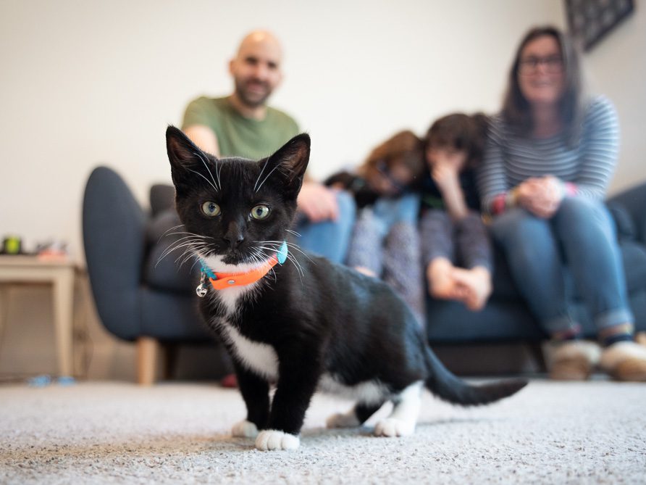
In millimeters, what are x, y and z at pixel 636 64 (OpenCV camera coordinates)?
(1597, -909, 2499)

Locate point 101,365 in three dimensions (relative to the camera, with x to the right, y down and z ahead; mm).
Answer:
(-1067, 588, 2316)

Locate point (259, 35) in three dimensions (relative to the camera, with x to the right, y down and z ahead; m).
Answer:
(-0.22, -0.70, 1.65)

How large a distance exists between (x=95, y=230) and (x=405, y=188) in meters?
1.15

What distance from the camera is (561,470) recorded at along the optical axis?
53 cm

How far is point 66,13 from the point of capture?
7.37ft

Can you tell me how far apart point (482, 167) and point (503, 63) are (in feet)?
4.57

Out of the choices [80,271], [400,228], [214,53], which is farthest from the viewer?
[214,53]

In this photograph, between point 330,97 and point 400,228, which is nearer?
point 400,228

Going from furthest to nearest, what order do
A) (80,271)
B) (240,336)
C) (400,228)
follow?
(80,271) → (400,228) → (240,336)

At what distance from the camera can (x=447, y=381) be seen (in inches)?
35.1

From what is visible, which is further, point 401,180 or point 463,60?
point 463,60

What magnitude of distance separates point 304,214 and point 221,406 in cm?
65

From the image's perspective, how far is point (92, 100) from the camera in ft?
8.05

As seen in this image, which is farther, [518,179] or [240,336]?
[518,179]

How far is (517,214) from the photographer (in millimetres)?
1708

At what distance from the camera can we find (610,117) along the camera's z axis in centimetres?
188

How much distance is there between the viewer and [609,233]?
1598 millimetres

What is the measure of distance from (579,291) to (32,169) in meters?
2.48

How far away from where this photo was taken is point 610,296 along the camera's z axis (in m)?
1.53

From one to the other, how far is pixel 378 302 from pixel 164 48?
7.30 feet

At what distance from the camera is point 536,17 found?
3.07 metres

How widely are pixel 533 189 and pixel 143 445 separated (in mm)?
1474
